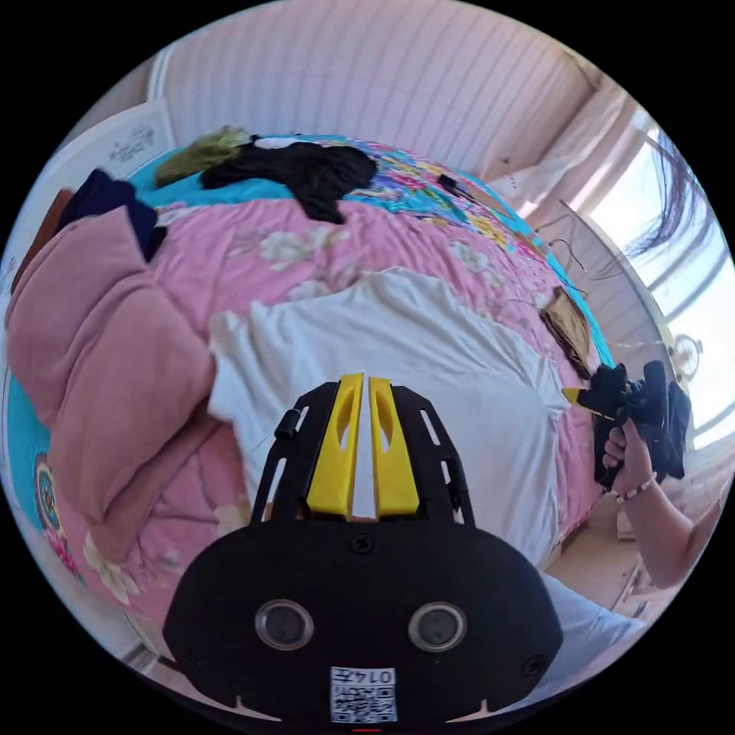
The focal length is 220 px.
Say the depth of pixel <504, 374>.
~0.415 meters

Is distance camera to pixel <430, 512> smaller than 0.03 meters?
No

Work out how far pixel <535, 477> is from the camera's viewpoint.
~0.330 meters

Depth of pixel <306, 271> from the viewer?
~0.374 meters

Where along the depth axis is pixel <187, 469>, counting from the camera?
~0.197 meters

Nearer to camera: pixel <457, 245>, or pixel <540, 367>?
Pixel <540, 367>

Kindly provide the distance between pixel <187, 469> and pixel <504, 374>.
~0.576 meters

